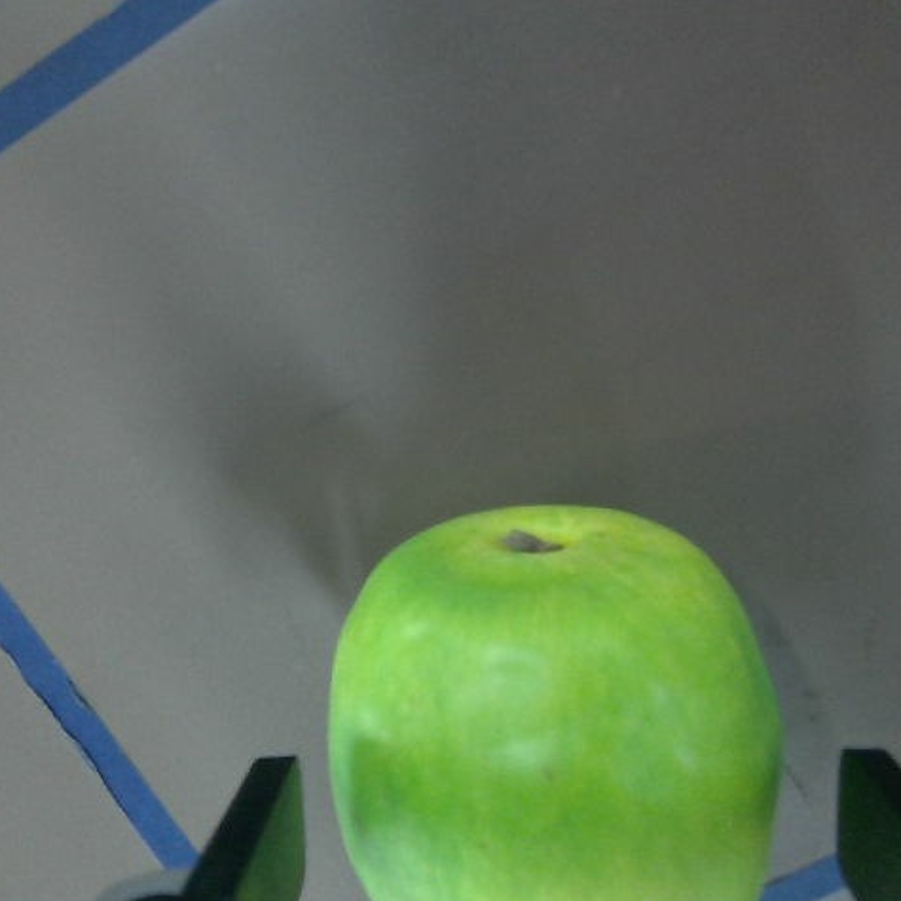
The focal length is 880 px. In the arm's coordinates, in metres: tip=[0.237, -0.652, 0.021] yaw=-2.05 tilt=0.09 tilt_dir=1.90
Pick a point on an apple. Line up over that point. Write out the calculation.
Apple: at (556, 729)
Going straight down, the gripper lands at: (564, 772)
Error right in the picture: about -0.001 m
Error up in the picture: about 0.019 m
Picture right, in the arm's axes = (cos(yaw), sin(yaw)) = (cos(-2.05), sin(-2.05)) = (-0.461, -0.887)
Picture up, in the arm's axes = (-sin(yaw), cos(yaw)) = (0.887, -0.461)
Move = error right * picture right + error up * picture up = -0.001 * (-0.461, -0.887) + 0.019 * (0.887, -0.461) = (0.017, -0.008) m
New position = tip + move = (0.237, -0.652) + (0.017, -0.008) = (0.254, -0.660) m
Length of the move = sqrt(0.017^2 + (-0.008)^2) = 0.019 m
Lined up before the move (within 0.02 m)? 0.019 < 0.02, so yes
